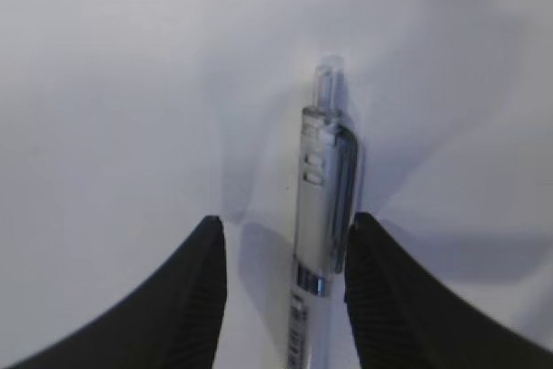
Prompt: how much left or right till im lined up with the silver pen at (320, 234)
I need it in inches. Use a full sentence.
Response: Centering the tool tip on the silver pen at (320, 234) calls for a sideways translation of 0.4 inches to the right.

